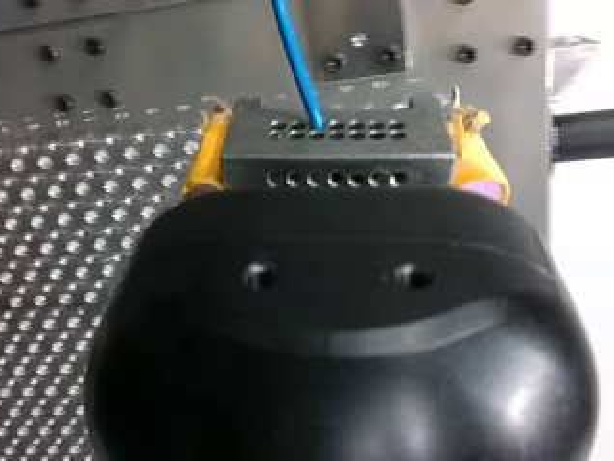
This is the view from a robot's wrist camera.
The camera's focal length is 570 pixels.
Give an estimate of the distance between the grey connector at pixel <338, 145> and point <263, 37>. Measure in inches. Round it. Write numbers in words.
Ten inches.
How far does the grey connector at pixel <338, 145> lie from the point of view of this shot? Measure in inches. Round it. Write numbers in words.
Four inches.
How far from the camera would you say point <463, 75> is? Measure in inches. Round it. Write numbers in words.
Thirteen inches.
Tell me how far into the scene point <0, 154> sits, measured from the camera. Measure in inches. Round it. Write numbers in words.
Fifteen inches.
Please report the distance between the lens and point <263, 37>. Measure in inches. Round it. Write numbers in words.
Thirteen inches.
